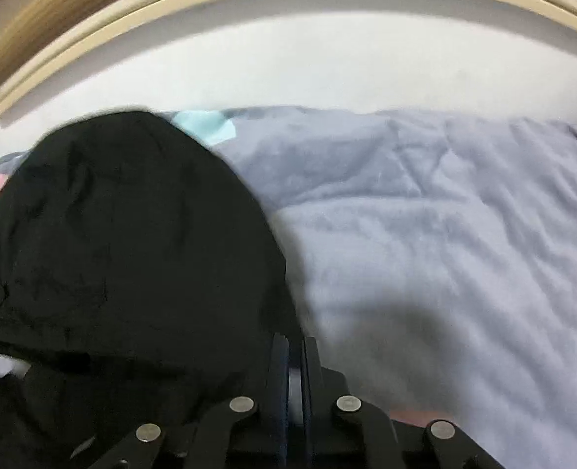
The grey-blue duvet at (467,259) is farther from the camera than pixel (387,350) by 4 centimetres.
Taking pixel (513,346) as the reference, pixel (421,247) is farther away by 8 centimetres.
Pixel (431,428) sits 6 centimetres from the camera.
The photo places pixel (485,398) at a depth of 17 centimetres.
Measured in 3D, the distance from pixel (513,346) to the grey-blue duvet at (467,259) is 9 centimetres.
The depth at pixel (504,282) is 23 centimetres.
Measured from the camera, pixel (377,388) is 20 centimetres away.
